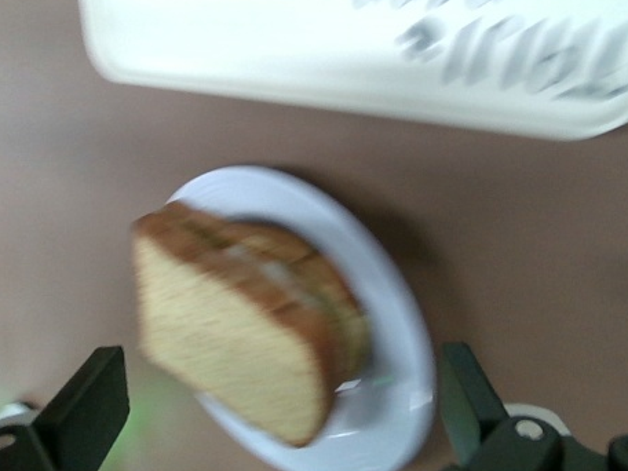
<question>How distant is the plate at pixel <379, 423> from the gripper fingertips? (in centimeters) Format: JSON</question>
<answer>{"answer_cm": 18.6}</answer>
